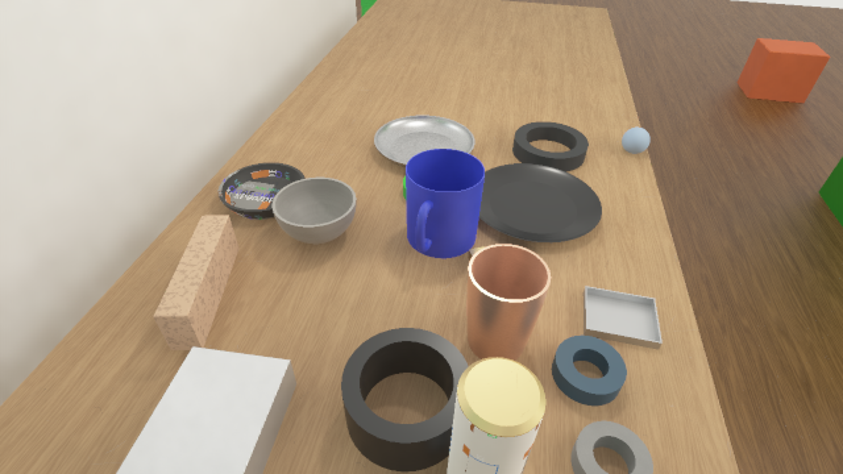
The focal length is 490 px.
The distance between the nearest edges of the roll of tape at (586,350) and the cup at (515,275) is 2.7cm.
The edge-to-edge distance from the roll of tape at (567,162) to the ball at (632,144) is 5.7cm.
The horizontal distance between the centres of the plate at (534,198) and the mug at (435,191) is 13.6cm.
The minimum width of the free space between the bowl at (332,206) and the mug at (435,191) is 5.9cm.
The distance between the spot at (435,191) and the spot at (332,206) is 16.4cm.
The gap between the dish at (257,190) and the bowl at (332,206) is 1.1cm.
